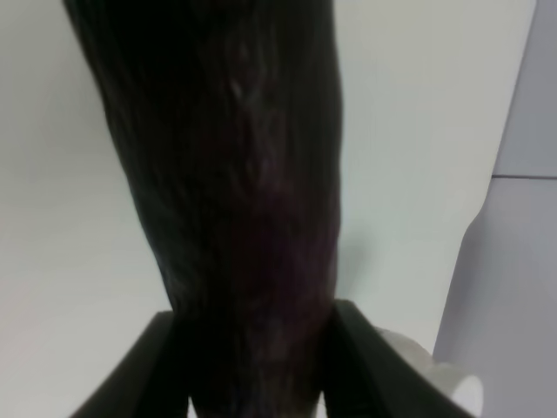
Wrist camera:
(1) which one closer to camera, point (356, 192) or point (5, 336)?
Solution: Point (5, 336)
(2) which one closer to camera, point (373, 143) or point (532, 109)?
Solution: Point (373, 143)
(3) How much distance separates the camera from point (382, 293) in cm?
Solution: 48.0 centimetres
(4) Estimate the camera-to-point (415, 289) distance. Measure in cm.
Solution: 52.2 centimetres
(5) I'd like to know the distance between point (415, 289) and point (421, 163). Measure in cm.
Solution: 12.2 centimetres
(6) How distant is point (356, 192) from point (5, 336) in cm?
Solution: 27.9 centimetres
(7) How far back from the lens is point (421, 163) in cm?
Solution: 51.3 centimetres
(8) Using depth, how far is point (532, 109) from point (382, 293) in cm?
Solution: 30.7 centimetres
